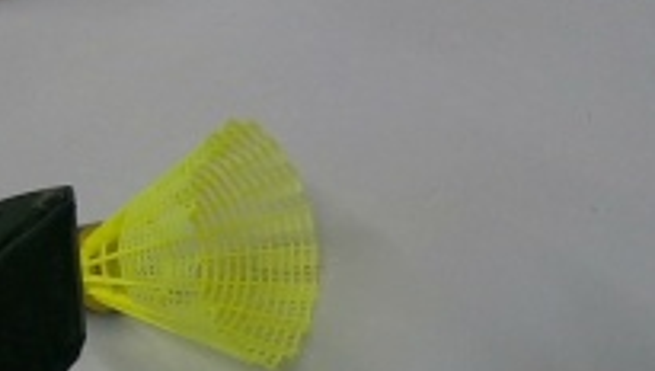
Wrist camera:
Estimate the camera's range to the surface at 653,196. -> 21.4 cm
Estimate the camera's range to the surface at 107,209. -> 24.8 cm
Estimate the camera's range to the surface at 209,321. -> 16.8 cm
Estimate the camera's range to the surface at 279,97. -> 27.7 cm
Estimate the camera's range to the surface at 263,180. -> 21.1 cm
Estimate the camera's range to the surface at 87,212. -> 24.7 cm
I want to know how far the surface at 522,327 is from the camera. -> 19.0 cm
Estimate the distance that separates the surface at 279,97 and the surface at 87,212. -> 8.4 cm
